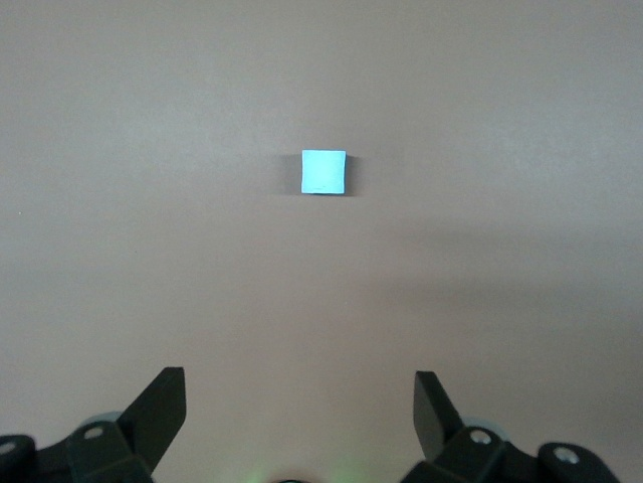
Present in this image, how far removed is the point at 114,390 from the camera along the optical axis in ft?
2.181

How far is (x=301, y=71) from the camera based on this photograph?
0.579 metres

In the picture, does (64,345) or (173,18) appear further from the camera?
(64,345)

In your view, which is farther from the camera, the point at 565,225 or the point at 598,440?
the point at 598,440

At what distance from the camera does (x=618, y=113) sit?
576mm

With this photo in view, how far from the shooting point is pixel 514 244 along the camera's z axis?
610 millimetres

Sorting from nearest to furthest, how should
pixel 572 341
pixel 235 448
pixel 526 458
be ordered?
pixel 526 458 < pixel 572 341 < pixel 235 448

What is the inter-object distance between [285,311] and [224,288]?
10.6 centimetres

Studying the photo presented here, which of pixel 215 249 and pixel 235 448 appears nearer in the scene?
pixel 215 249

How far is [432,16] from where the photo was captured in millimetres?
562

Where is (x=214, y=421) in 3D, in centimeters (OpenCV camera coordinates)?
(-19.0, 30.3, 66.9)

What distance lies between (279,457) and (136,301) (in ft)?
1.195

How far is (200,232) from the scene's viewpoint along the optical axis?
2.034 feet

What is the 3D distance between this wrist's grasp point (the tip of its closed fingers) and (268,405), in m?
0.546

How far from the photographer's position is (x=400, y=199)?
0.605 m

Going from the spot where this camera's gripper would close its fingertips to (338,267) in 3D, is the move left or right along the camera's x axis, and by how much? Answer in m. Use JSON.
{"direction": "right", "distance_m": 0.032}

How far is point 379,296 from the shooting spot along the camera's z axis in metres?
0.628

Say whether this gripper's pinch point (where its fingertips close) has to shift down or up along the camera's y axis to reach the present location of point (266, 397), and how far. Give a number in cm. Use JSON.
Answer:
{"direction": "down", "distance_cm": 19.6}

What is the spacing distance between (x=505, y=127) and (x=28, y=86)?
28.72 inches

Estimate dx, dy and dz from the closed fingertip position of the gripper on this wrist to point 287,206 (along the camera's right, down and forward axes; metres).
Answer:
(-0.047, -0.123, 0.446)

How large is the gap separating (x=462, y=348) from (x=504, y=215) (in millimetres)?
224

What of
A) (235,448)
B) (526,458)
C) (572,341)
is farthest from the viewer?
(235,448)

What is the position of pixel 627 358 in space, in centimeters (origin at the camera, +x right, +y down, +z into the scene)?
(49.4, 18.4, 63.0)

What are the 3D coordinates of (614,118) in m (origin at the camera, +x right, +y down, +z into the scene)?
(0.433, -0.191, 0.577)

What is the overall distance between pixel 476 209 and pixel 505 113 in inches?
5.87

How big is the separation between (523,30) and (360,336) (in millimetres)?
522

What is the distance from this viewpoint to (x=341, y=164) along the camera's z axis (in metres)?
0.541
